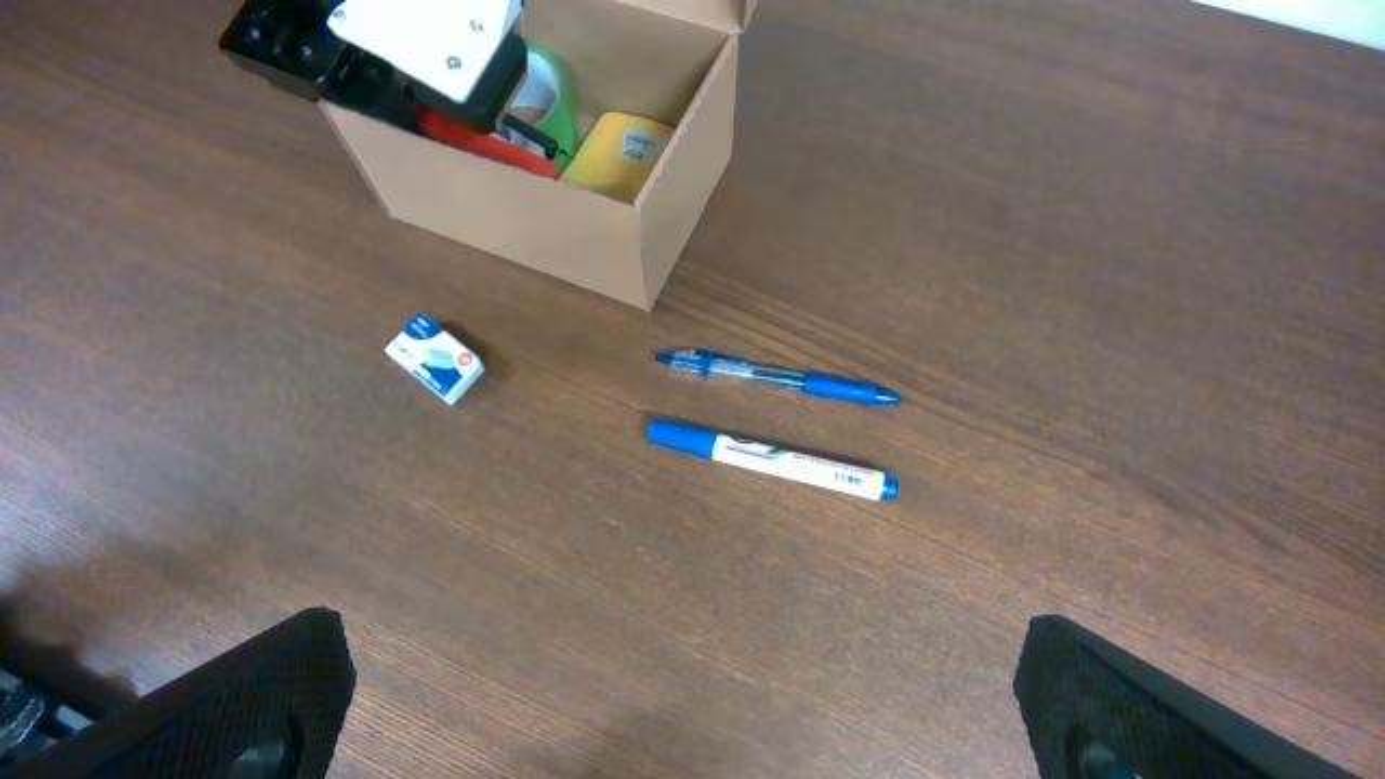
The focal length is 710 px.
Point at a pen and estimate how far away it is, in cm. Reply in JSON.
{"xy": [853, 479], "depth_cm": 37.9}
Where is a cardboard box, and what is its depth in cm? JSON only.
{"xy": [645, 50], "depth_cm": 43.1}
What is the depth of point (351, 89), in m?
0.319
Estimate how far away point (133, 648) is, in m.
0.360
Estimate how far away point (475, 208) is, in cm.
40.8
